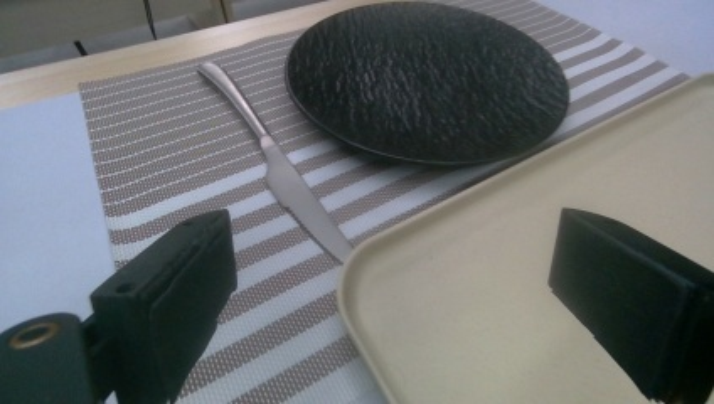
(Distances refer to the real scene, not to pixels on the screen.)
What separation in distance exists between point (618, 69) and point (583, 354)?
0.28 metres

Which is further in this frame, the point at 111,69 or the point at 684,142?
the point at 111,69

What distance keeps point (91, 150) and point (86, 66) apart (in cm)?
15.8

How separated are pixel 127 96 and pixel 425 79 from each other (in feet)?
0.76

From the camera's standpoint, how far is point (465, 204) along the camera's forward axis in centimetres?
21.0

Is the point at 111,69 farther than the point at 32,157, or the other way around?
the point at 111,69

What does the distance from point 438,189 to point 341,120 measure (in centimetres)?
7.8

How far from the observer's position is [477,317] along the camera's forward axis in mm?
176

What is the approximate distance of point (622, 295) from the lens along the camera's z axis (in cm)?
7.3

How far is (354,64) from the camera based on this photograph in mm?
294

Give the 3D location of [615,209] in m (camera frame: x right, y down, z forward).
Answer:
(0.159, 0.005, 0.221)

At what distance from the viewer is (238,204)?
21.7 centimetres

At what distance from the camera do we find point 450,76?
0.955 ft

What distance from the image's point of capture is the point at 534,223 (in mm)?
212

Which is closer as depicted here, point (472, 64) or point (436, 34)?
point (472, 64)

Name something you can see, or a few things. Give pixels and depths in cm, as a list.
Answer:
- knife [278, 172]: 23.0 cm
- plate [425, 76]: 29.1 cm

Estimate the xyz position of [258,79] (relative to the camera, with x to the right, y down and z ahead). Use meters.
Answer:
(-0.079, -0.099, 0.298)

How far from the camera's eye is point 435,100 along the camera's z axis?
0.890 ft
